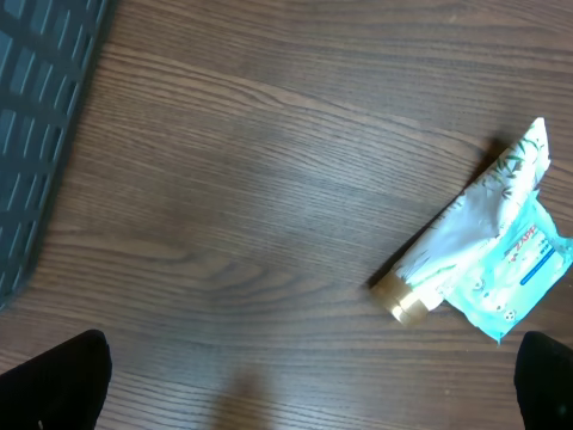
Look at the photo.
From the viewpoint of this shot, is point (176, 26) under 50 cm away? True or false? True
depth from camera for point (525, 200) Close to 31.4 cm.
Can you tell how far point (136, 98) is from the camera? It's about 34.8 cm away.
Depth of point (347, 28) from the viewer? 35.1 cm.
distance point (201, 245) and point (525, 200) They're about 28.4 cm apart.
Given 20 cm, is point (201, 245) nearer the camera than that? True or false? False
